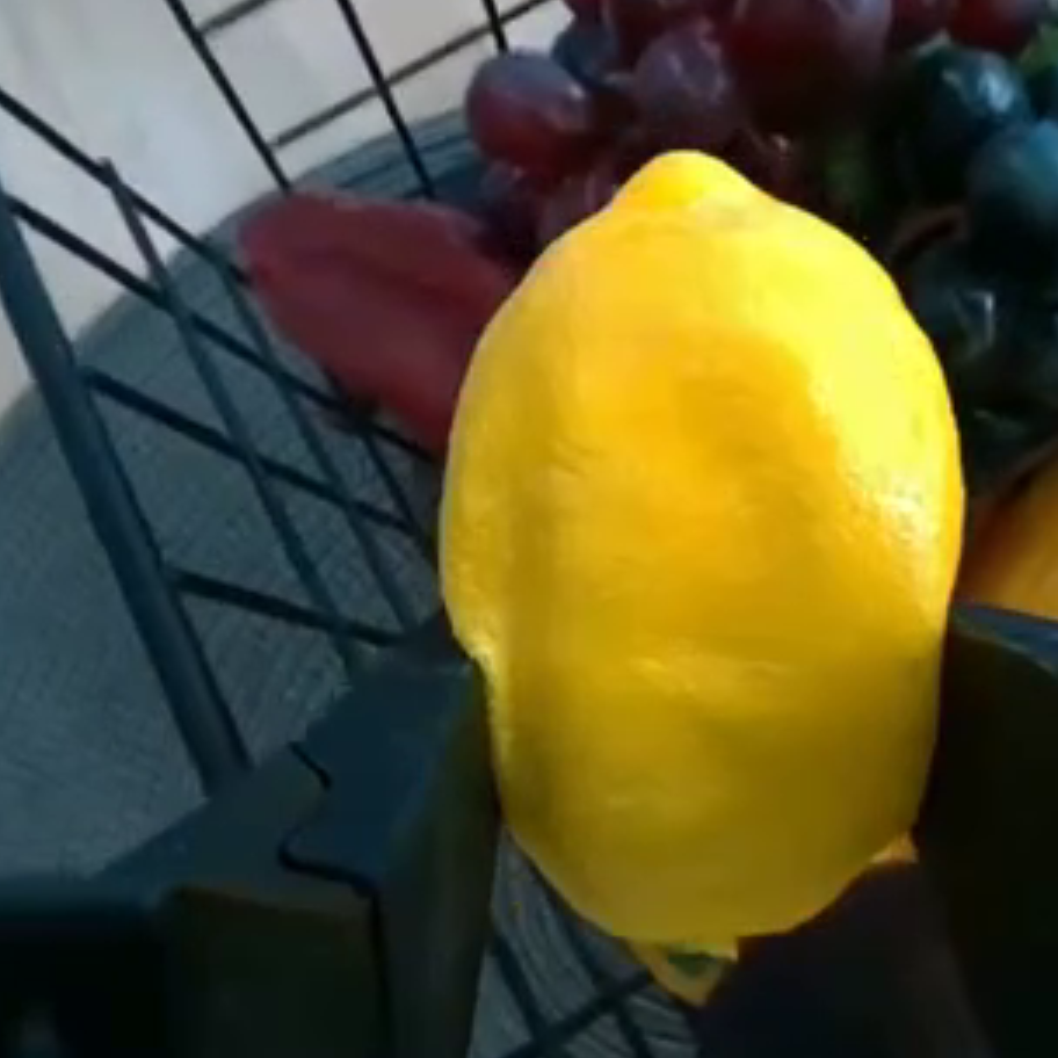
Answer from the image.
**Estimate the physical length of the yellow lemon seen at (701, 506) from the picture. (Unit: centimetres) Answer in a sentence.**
In real life, the yellow lemon seen at (701, 506) is about 6.5 cm long.

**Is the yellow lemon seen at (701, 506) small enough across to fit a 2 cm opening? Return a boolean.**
False

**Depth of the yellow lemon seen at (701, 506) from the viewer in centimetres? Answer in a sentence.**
The estimated depth of the yellow lemon seen at (701, 506) from the camera is 8.8 cm.

